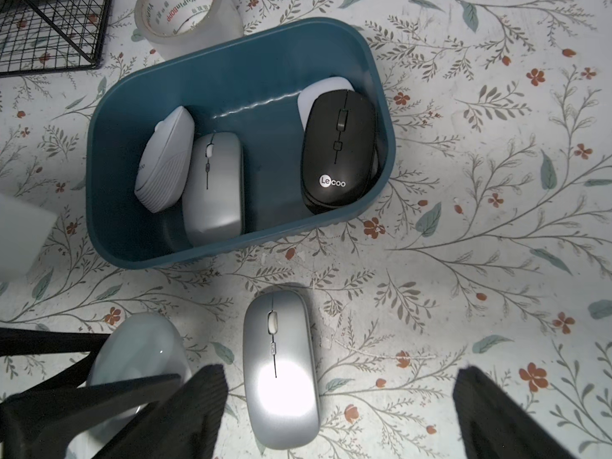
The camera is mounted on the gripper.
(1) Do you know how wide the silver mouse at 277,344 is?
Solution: about 0.056 m
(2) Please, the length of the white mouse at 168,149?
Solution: about 0.093 m
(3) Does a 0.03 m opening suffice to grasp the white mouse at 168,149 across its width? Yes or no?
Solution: no
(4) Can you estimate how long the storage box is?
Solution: about 0.244 m
